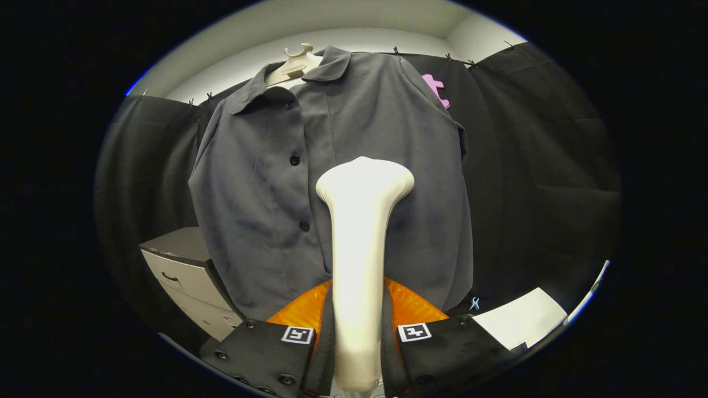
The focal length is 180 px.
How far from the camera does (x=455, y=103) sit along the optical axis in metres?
0.745

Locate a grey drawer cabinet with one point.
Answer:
[188,273]

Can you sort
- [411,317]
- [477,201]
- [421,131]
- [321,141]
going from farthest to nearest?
[477,201] → [321,141] → [421,131] → [411,317]

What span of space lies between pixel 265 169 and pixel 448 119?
0.826 ft

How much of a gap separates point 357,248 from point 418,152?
0.155 m

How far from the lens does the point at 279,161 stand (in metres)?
0.222

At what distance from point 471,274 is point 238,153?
446mm

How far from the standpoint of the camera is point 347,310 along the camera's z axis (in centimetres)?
9.3

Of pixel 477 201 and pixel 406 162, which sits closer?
pixel 406 162

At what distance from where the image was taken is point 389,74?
0.704ft

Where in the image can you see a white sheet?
[523, 321]

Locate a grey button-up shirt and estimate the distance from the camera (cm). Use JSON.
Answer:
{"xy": [353, 142], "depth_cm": 22.3}

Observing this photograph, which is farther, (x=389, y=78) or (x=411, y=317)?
(x=389, y=78)

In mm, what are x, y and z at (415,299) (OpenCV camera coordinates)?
(41, 77, 97)

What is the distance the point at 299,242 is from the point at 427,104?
0.883ft

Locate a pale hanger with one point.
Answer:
(295, 63)

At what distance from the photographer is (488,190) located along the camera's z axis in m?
0.773

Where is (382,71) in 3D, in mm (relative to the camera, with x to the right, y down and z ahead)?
(45, -241, 216)

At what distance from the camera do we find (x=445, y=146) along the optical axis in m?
0.183

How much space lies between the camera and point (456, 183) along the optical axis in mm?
184

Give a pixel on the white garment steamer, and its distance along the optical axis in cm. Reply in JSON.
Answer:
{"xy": [358, 249], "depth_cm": 11.9}

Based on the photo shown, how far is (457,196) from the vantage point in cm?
18.6
